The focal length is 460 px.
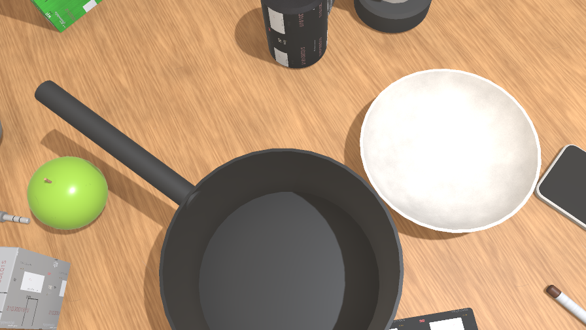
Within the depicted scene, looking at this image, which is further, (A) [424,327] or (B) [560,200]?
(B) [560,200]

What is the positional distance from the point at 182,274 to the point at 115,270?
0.111 meters

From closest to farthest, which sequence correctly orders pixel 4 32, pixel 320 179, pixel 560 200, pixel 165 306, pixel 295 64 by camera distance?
1. pixel 165 306
2. pixel 320 179
3. pixel 560 200
4. pixel 295 64
5. pixel 4 32

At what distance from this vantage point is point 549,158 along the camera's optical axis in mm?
518

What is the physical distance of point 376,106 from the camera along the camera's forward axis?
0.509m

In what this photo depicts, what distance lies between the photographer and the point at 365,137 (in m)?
0.498

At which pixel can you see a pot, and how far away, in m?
[263, 237], 0.499 m

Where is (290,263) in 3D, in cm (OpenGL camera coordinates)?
(-0.3, -10.3, -48.8)

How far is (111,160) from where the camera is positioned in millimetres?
545

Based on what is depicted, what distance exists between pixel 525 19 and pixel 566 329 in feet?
1.207

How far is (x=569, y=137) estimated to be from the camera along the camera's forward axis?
0.525 metres

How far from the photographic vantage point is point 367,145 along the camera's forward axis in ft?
1.640

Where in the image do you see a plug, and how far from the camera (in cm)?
(12, 218), 51.7 cm

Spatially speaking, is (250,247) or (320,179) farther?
(250,247)

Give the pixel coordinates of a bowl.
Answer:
(450,150)

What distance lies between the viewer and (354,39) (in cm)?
58.6

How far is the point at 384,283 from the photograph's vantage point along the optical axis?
442 mm

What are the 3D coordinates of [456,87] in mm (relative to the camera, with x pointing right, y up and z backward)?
(184, 88, -524)

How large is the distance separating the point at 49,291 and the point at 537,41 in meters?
0.622

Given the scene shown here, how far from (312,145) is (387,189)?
0.338ft
